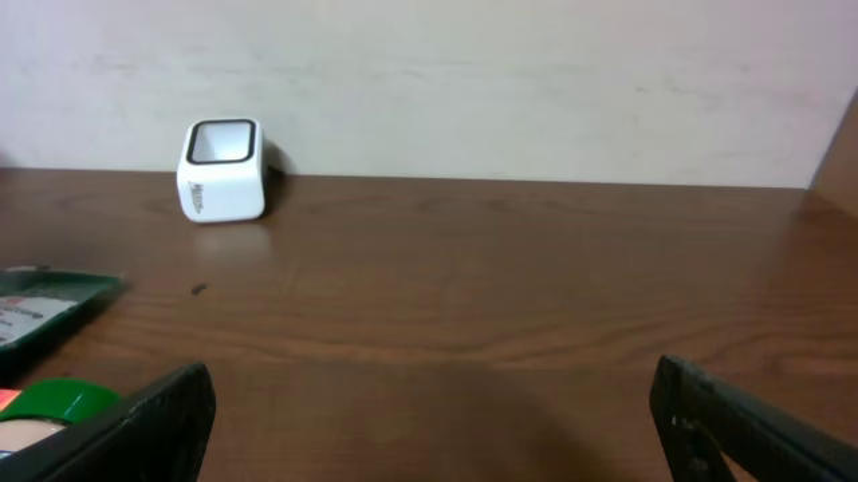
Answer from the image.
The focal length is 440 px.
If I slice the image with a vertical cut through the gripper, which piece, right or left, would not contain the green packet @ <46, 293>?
Right.
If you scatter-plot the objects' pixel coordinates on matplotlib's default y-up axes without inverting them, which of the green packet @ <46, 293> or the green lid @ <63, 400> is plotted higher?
The green lid.
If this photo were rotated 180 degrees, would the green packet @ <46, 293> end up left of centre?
No.
